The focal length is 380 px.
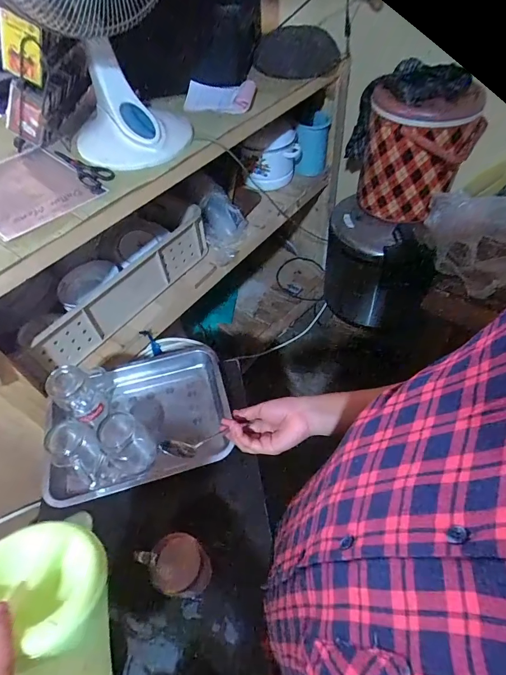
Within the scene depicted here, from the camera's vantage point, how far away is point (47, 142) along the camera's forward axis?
2.820 feet

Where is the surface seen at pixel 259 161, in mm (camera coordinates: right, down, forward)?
(21, -581, 1239)

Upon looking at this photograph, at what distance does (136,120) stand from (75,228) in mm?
313

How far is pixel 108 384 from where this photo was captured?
0.808 meters

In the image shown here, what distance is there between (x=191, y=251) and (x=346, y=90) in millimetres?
887

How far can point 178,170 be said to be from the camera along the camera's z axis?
2.779 ft

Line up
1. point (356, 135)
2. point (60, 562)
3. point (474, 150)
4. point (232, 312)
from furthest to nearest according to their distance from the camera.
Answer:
1. point (232, 312)
2. point (356, 135)
3. point (474, 150)
4. point (60, 562)

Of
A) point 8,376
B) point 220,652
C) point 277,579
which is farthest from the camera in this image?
point 8,376

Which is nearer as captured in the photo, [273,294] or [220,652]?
[220,652]

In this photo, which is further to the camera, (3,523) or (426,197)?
(426,197)

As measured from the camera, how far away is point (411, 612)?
0.208 metres

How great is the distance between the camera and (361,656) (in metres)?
0.221

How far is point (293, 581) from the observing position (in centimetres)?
32.9

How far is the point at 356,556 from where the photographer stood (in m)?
0.249

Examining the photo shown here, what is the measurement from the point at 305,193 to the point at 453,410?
124.3cm

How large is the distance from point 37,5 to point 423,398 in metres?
0.848

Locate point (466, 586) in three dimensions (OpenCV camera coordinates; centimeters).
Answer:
(11.0, 12.8, 19.3)

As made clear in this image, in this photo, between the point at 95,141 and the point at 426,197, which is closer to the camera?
the point at 95,141

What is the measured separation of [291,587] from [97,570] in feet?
0.558

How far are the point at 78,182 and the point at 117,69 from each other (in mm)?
258

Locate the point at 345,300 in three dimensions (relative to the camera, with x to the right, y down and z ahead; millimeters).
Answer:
(316, -126, 1286)

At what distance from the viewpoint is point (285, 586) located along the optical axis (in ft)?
1.149

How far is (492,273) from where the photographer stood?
2.979ft
